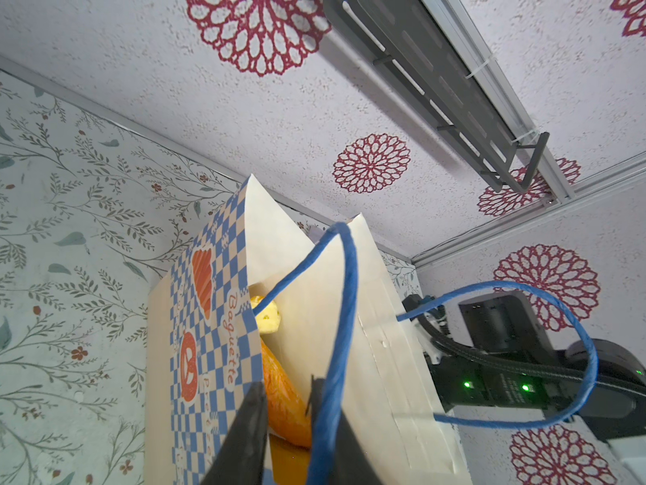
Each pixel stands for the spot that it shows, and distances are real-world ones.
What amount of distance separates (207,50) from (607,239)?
2.978 ft

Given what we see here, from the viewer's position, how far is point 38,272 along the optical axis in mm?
276

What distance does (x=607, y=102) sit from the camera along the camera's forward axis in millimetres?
547

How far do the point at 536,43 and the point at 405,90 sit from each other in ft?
0.76

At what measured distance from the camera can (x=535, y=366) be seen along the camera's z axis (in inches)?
11.91

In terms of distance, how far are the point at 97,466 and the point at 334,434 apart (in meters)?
0.35

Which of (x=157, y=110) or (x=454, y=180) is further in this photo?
(x=454, y=180)

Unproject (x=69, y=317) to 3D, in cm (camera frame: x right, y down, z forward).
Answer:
(-29.3, 8.2, 28.2)

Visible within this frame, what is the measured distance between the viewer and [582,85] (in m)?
0.51

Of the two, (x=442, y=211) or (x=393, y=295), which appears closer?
(x=393, y=295)

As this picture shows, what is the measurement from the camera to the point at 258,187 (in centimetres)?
19.5

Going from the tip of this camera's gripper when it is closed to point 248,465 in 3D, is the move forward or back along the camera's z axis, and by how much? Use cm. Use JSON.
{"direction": "back", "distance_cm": 3.4}

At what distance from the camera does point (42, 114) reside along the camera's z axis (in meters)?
0.34

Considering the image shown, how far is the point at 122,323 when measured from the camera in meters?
0.32

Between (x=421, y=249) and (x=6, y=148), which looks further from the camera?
(x=421, y=249)

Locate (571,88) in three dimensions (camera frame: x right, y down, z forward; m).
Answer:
(0.417, -0.244, 0.510)

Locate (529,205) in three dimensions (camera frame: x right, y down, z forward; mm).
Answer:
(546, -93, 794)

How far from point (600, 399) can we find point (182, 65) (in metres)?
0.61

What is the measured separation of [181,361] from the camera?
22.8 cm

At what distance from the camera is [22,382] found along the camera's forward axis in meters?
0.24

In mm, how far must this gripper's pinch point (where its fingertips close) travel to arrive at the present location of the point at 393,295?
169

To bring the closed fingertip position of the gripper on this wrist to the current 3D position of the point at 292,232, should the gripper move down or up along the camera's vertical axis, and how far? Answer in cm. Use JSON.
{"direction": "up", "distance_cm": 5.9}

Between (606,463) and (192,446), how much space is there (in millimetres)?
828

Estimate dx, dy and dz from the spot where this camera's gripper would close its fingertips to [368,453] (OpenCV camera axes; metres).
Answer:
(0.050, 0.122, 0.150)

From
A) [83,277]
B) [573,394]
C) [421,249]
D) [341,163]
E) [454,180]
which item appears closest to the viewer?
[573,394]

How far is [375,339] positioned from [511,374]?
182 mm

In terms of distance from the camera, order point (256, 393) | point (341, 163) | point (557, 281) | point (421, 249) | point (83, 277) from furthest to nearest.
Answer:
point (421, 249), point (557, 281), point (341, 163), point (83, 277), point (256, 393)
